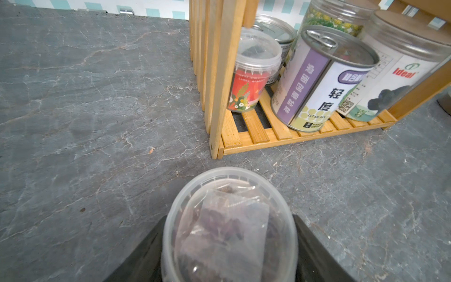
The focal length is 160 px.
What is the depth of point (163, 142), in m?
0.178
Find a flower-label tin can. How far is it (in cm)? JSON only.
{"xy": [331, 63], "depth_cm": 13.2}
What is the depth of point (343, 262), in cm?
13.9
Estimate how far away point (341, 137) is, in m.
0.231
